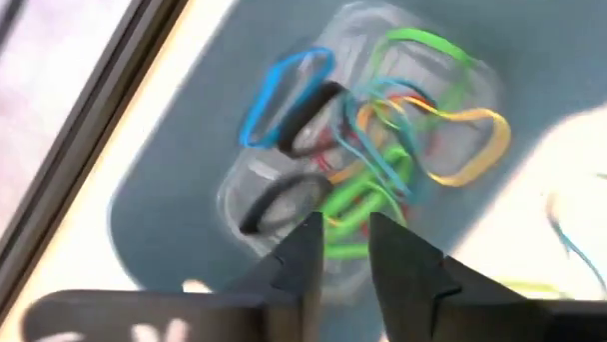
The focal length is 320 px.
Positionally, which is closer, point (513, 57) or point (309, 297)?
point (309, 297)

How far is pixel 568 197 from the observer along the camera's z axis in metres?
0.18

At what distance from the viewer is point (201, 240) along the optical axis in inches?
8.69

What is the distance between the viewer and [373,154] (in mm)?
197

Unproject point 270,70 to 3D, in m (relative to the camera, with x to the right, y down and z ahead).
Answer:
(-0.022, -0.065, 0.210)

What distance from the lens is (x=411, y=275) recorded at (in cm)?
6.8

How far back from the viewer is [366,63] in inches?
7.82

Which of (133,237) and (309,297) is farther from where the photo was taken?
(133,237)

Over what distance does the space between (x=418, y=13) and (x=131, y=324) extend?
0.695 feet

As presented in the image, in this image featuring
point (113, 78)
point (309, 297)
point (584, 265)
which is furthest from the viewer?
point (113, 78)

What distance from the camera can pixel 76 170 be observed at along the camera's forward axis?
9.21 inches

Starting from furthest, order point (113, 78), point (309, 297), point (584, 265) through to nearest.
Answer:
point (113, 78), point (584, 265), point (309, 297)

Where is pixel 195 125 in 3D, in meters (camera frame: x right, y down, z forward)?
(-0.074, -0.031, 0.220)

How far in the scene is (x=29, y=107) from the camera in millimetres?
246

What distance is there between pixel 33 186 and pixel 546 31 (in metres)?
0.36

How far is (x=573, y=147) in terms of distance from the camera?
18.0 centimetres

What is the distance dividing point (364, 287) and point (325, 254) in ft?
0.10

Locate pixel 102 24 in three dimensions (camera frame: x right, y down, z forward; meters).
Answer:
(-0.142, -0.103, 0.227)

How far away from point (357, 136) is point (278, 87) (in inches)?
2.36

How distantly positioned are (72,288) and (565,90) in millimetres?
353

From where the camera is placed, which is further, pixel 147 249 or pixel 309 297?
pixel 147 249

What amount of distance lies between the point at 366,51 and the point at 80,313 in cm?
19.6

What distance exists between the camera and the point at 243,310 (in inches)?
1.37
